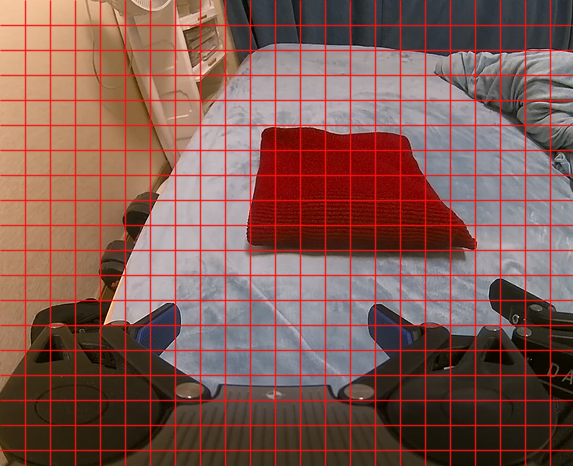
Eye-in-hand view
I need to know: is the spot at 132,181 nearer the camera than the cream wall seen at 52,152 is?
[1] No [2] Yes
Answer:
1
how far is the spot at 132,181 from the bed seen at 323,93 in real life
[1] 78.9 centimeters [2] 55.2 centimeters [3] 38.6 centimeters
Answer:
1
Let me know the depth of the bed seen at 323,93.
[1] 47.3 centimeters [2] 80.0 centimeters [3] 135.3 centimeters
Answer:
2
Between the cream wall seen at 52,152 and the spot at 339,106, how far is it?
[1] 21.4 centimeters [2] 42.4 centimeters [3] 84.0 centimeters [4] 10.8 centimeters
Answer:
3
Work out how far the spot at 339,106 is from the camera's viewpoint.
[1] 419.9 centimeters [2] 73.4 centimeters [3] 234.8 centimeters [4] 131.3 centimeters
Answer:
2
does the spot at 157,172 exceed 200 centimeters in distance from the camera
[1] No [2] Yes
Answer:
1
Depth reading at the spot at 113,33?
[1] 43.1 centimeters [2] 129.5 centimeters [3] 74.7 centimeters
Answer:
3
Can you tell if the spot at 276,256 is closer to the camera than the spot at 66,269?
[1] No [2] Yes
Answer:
2
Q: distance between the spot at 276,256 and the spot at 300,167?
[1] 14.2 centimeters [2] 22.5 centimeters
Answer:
1
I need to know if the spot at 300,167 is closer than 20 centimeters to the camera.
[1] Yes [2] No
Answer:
2
